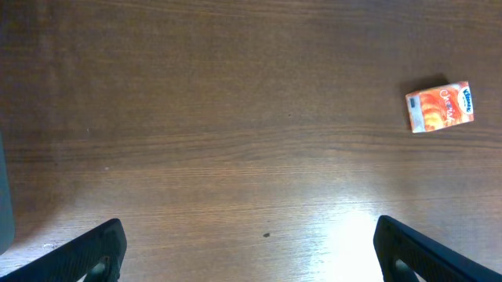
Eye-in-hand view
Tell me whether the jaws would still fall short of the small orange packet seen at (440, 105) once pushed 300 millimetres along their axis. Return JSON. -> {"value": false}
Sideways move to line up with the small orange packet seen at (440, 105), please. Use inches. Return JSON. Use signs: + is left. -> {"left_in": -9.4}
